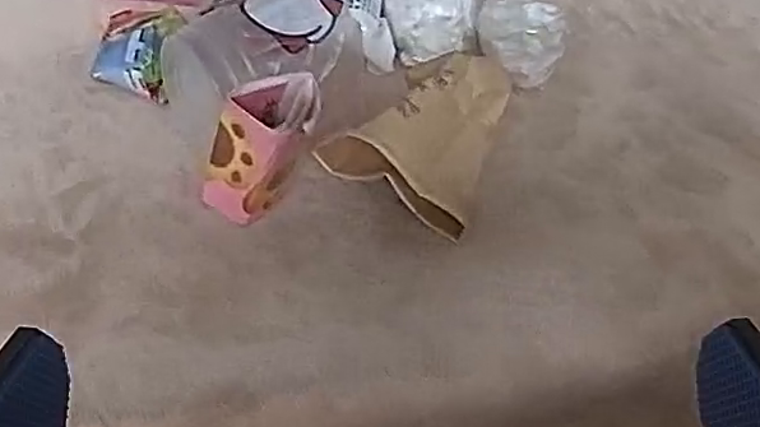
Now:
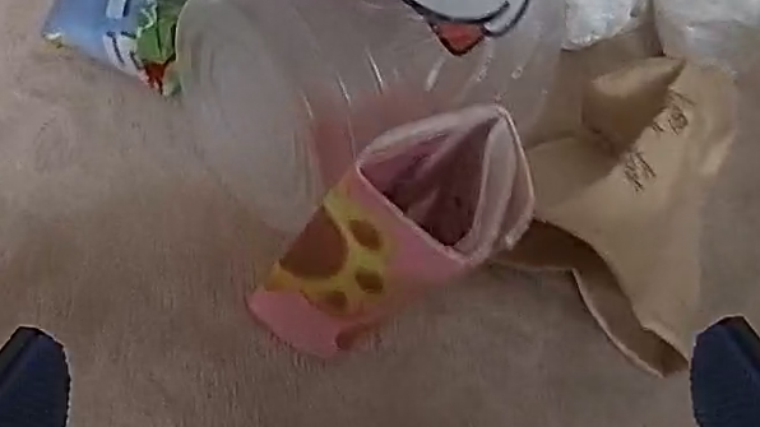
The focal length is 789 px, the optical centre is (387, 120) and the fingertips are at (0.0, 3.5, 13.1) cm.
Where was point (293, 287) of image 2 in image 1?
[217, 175]
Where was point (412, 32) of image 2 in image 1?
[268, 44]
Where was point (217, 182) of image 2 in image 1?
[184, 140]
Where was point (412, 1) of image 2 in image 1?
[267, 29]
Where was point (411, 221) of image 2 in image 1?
[256, 120]
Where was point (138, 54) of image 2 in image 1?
[143, 79]
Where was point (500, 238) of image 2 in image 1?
[300, 126]
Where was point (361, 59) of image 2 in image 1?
[241, 59]
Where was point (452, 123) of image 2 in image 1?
[281, 80]
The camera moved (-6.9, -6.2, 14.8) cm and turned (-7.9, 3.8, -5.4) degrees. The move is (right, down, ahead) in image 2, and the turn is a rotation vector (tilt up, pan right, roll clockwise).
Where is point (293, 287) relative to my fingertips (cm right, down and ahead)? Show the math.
Match in image 1: (217, 175)
Lens distortion: small
Without the rotation = (217, 175) rotated by (7.9, -3.8, 5.4) degrees = (162, 47)
Shift in y = 47 - 287 = -240 px
Pixels from centre = 47 - 120 = -73 px
Depth = (focal length * move down - pixels from centre * move ahead) / shift = (789 * (-6.2) - (-73) * 14.8) / (-240) = (-4891.8 - (-1080.4)) / (-240) = -3811.4 / (-240) = 15.9 cm
Right of the camera = (x - centre x) * depth / focal length = (293 - 387) * 15.9 / 789 = -1.9 cm
Down from the camera = (y - centre y) * depth / focal length = (287 - 120) * 15.9 / 789 = 3.4 cm
From the fingertips = (right, down, depth) - fingertips = (-1.9, 3.4, 15.9) - (0.0, 3.5, 13.1) = (-1.9, -0.1, 2.8) cm
Between the fingers? no
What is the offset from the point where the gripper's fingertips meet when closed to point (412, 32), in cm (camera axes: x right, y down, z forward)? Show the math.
Match in image 1: (268, 44)
Lens distortion: small
Without the rotation = (268, 44) rotated by (7.9, -3.8, 5.4) degrees = (224, -83)
Shift in x = 224 - 412 = -188 px
Pixels from centre = 224 - 387 = -163 px
Depth = (focal length * move right - pixels from centre * move ahead) / shift = (789 * (-6.9) - (-163) * 14.8) / (-188) = (-5444.1 - (-2412.4)) / (-188) = -3031.7 / (-188) = 16.1 cm
Right of the camera = (x - centre x) * depth / focal length = (412 - 387) * 16.1 / 789 = 0.5 cm
Down from the camera = (y - centre y) * depth / focal length = (32 - 120) * 16.1 / 789 = -1.8 cm
From the fingertips = (right, down, depth) - fingertips = (0.5, -1.8, 16.1) - (0.0, 3.5, 13.1) = (0.5, -5.3, 3.0) cm
Between the fingers? no
